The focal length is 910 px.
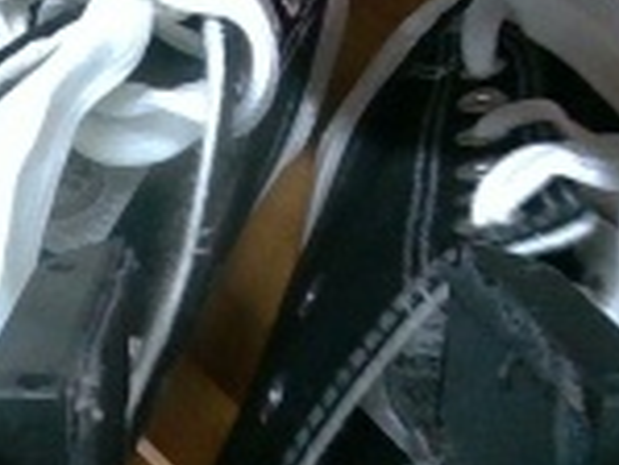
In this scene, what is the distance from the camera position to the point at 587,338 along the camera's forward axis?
83 millimetres

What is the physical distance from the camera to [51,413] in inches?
2.76

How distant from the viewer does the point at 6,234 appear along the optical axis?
11.4 centimetres

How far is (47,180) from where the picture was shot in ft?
0.402

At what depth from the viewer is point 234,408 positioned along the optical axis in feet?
0.623

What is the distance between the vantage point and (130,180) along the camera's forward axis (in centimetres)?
14.5

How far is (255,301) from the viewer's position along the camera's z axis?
20.6 centimetres

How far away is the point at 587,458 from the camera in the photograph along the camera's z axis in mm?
75

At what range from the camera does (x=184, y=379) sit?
19.0 centimetres
